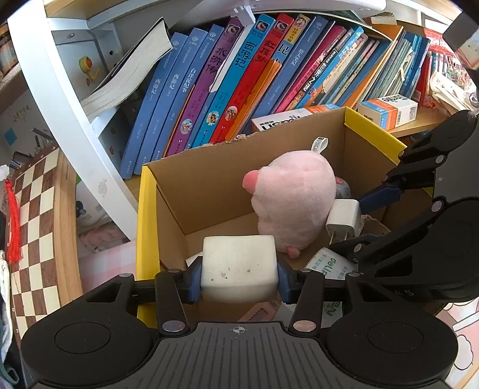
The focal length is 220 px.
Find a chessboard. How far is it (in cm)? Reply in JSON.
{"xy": [52, 251], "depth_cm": 18.0}
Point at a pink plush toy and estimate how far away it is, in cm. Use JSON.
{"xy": [293, 192], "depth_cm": 17.1}
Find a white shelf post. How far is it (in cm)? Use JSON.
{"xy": [80, 143], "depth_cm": 18.5}
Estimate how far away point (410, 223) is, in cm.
9.5
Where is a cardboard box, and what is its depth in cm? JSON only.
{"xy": [389, 112], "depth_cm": 28.4}
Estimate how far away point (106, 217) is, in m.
0.35
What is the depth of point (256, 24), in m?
0.22
